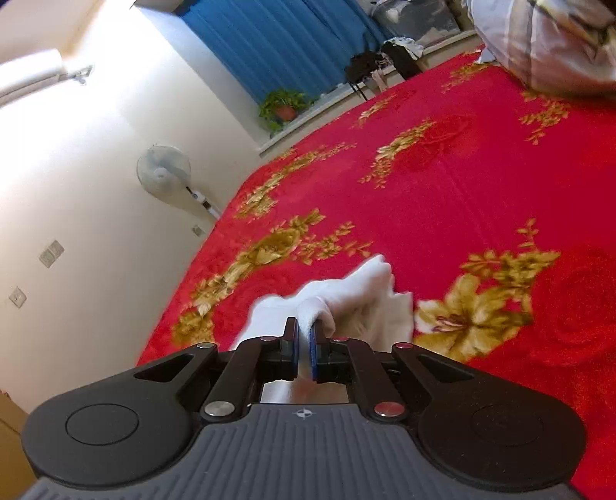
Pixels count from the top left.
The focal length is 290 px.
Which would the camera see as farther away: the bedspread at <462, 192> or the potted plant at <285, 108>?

That would be the potted plant.

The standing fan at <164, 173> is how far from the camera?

Maybe 1.90 m.

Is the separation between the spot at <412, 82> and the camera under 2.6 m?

Yes

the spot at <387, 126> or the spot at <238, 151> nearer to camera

The spot at <387, 126>, it seems.

